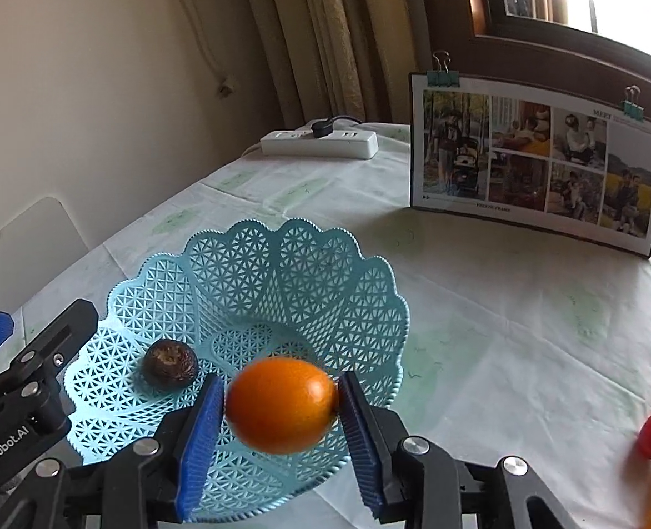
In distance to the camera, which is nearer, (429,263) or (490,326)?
(490,326)

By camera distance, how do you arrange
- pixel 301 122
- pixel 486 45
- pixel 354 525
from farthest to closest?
pixel 301 122 → pixel 486 45 → pixel 354 525

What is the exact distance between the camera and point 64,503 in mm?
45

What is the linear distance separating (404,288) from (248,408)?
0.188 m

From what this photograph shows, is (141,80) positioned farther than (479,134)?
Yes

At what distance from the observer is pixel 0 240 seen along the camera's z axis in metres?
0.462

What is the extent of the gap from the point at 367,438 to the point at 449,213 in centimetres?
30.1

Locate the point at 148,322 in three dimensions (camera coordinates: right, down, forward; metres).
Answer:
(-0.137, 0.044, 0.237)

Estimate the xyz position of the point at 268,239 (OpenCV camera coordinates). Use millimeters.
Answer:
(-45, -20, 264)

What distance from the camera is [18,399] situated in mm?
66

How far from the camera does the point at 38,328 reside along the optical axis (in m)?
0.289

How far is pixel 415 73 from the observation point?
0.297 meters

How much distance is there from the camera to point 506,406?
176mm

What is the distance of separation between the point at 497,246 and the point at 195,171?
2.339 ft

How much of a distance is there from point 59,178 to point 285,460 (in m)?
0.712

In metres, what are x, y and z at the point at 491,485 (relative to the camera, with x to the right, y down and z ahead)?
(0.044, 0.053, 0.065)

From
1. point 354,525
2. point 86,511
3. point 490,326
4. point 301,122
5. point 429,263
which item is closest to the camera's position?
point 86,511

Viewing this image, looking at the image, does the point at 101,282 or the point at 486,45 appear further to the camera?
the point at 486,45

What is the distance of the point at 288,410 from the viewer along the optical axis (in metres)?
0.100

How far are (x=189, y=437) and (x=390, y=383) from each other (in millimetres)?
98

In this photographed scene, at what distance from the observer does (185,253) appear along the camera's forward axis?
26.0 cm

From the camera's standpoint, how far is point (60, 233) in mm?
568

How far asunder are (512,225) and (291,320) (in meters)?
0.243
